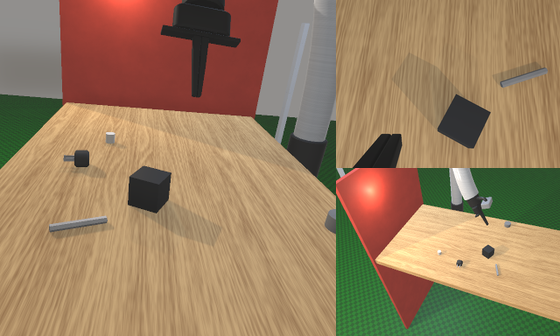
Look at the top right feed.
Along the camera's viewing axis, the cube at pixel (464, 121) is 24.5 cm out.
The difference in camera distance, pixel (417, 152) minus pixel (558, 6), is -7.4 cm.
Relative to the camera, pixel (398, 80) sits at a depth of 30.4 cm.
